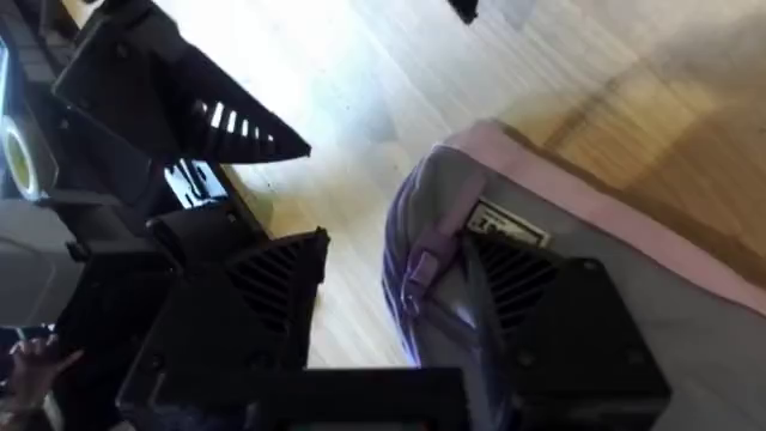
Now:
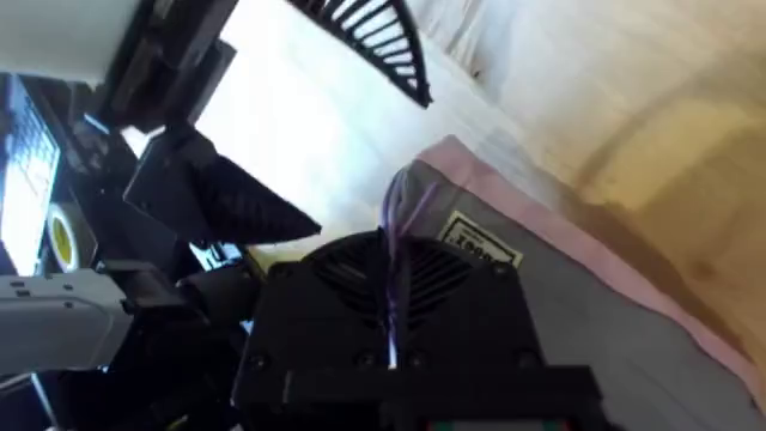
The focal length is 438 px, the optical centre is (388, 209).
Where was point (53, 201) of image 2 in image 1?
[5, 114]
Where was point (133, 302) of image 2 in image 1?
[84, 246]
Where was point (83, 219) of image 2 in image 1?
[41, 138]
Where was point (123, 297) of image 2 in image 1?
[71, 239]
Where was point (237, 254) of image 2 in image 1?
[221, 191]
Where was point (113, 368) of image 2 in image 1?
[61, 324]
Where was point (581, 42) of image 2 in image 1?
out of view
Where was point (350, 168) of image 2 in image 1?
[368, 94]
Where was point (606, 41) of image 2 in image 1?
out of view
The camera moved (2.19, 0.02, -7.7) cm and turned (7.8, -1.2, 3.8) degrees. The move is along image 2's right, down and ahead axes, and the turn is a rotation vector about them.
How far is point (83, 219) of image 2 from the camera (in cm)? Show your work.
Match in image 1: (41, 138)
Lens distortion: small
With the camera's turn undone = (41, 138) rotated by (-7.8, 1.2, -3.8) degrees = (57, 221)
Parallax in x = 57 − 83 = -26 px
Pixels from centre = 57 − 388 = -331 px
Depth = (focal length × move right − pixels from centre × move ahead) ÷ parallax = (438 × 2.19 − (-331) × (-7.7)) ÷ (-26) = (959.22 − 2548.7) ÷ (-26) = -1589.48 ÷ (-26) = 61.1 cm
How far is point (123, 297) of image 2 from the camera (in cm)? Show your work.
Match in image 1: (71, 239)
Lens distortion: small
With the camera's turn undone = (71, 239) rotated by (-7.8, 1.2, -3.8) degrees = (83, 320)
Parallax in x = 83 − 123 = -40 px
Pixels from centre = 83 − 388 = -305 px
Depth = (focal length × move right − pixels from centre × move ahead) ÷ parallax = (438 × 2.19 − (-305) × (-7.7)) ÷ (-40) = (959.22 − 2348.5) ÷ (-40) = -1389.28 ÷ (-40) = 34.7 cm
